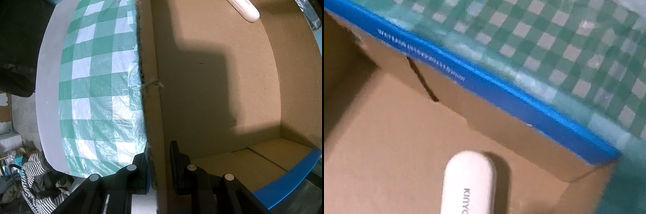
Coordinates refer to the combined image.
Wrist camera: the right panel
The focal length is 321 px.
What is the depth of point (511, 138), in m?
0.208
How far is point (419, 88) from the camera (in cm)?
24.4
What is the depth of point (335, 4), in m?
0.166
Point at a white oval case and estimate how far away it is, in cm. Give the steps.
Location: (467, 209)
Edges: (441, 200), (493, 205)
Span in pixels = √((493 − 441)² + (205 − 200)²) = 52 px
Actual span ≈ 3.6 cm
Distance from the camera = focal length × actual span / span in pixels = 321 × 3.6 / 52 = 22.2 cm
